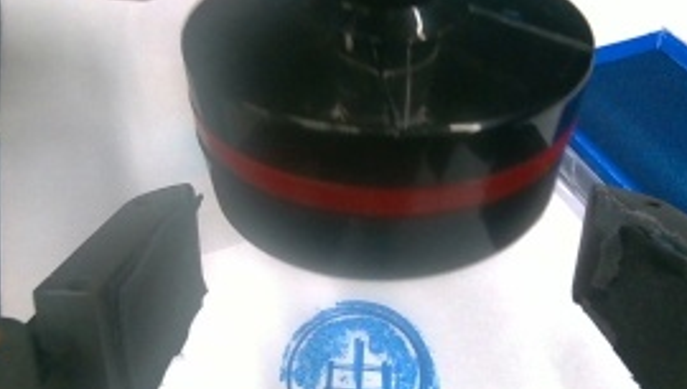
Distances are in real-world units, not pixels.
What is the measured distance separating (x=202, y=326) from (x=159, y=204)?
0.281 feet

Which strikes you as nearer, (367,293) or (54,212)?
(367,293)

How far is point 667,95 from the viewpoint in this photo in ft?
0.704

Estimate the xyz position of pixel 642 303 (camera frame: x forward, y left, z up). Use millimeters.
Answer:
(83, -45, -17)

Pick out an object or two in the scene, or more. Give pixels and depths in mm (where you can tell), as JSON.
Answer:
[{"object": "round blue imprint", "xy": [360, 372], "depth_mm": 155}, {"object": "round black stamp", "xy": [385, 128]}]

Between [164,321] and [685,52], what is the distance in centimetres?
23.8

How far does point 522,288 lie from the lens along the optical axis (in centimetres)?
17.4

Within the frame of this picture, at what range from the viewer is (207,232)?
18.8 cm

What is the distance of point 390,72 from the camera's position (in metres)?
0.077

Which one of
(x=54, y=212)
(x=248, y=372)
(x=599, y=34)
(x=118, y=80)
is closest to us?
(x=248, y=372)

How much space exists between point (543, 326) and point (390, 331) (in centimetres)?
4.6

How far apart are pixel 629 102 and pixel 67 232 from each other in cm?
21.1

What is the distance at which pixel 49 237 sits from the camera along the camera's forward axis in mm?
186

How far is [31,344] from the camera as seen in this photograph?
0.063 metres

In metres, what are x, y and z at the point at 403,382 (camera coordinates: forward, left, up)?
(0.153, -0.017, -0.052)

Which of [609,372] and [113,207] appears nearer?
[609,372]

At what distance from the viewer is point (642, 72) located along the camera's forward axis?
0.224 meters

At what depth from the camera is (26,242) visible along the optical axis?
18.5cm
